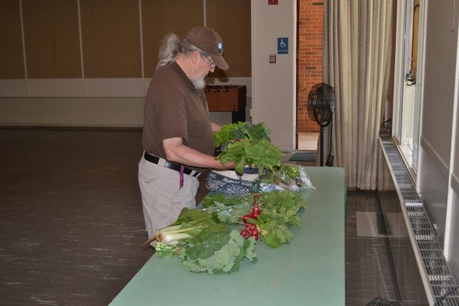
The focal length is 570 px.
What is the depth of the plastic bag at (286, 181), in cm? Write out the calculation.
Edges: (258, 189), (314, 188)
Physical span ~ 32.8 cm
Span in the image = sqrt((314 - 258)**2 + (189 - 188)**2) = 56 px
Depth = focal length * physical span / span in the image = 570 * 32.8 / 56 = 333.9 cm
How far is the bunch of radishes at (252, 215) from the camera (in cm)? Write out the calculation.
Edges: (254, 195), (250, 237)
Physical span ~ 18.5 cm
Span in the image = sqrt((254 - 250)**2 + (237 - 195)**2) = 42 px
Depth = focal length * physical span / span in the image = 570 * 18.5 / 42 = 251.1 cm
